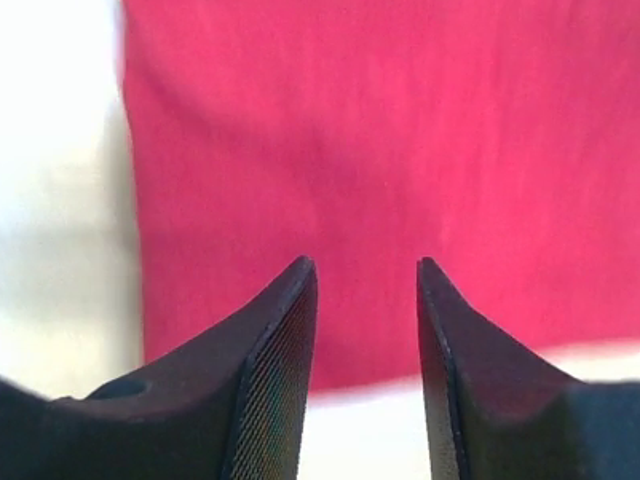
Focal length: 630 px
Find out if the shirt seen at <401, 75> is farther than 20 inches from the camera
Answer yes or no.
No.

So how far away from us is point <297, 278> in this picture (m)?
It's 0.129 metres away.

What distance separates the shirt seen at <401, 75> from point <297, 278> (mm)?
Roughly 151 millimetres.

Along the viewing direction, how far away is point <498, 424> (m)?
0.042 metres from the camera.

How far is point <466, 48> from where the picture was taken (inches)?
I'd estimate 10.3 inches.

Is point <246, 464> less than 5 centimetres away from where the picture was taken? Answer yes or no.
No.

